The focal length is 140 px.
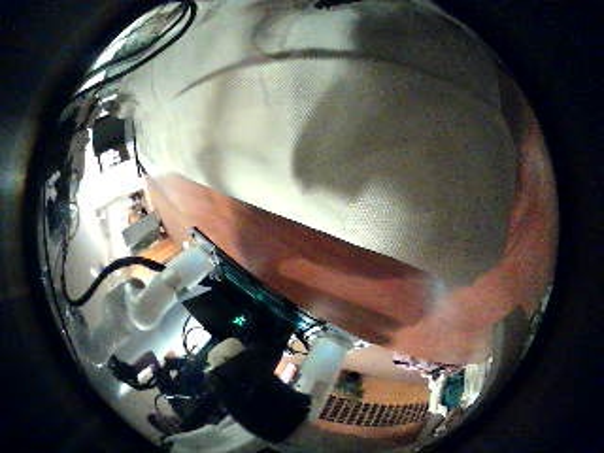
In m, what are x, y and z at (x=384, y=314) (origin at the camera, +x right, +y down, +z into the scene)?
(0.092, 0.097, 0.119)

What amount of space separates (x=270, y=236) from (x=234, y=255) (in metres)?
0.100

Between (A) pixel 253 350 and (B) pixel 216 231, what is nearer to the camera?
(B) pixel 216 231

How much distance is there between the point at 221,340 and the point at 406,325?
0.456m

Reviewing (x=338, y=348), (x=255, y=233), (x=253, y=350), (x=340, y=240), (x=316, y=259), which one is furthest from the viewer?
(x=253, y=350)

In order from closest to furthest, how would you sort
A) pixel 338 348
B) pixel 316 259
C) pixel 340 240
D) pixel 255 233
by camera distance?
1. pixel 340 240
2. pixel 316 259
3. pixel 255 233
4. pixel 338 348

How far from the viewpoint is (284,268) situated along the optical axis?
15.8 cm

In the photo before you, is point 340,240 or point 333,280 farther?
point 333,280

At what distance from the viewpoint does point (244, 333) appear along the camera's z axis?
1.113 feet

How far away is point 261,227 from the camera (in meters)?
0.142

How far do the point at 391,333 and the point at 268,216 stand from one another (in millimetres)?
205

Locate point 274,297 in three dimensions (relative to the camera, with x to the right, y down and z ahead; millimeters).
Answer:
(-57, 188, 333)

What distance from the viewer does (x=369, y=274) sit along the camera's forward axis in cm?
10.7

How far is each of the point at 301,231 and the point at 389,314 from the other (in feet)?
0.424

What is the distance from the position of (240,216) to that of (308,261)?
0.287ft

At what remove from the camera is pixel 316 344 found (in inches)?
11.40

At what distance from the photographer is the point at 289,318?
358mm

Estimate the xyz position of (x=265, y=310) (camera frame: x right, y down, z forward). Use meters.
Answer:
(-0.104, 0.285, 0.413)

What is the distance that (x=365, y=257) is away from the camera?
10.2cm

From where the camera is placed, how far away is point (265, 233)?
143 mm

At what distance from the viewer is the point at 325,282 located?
0.136 metres

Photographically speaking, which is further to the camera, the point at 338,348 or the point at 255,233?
the point at 338,348

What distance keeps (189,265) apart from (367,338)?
0.454 metres
